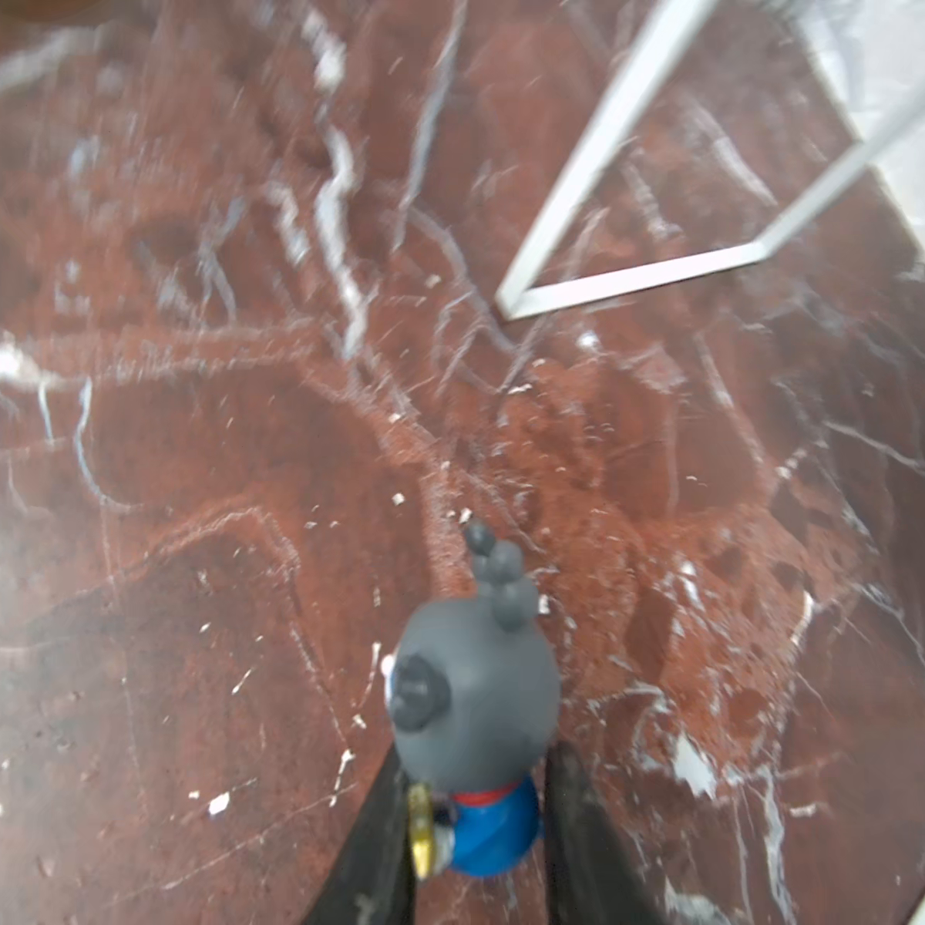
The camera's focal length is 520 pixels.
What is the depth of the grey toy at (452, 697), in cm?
7.8
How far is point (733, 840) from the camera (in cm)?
18.8
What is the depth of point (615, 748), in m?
0.185
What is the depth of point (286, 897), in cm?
13.9
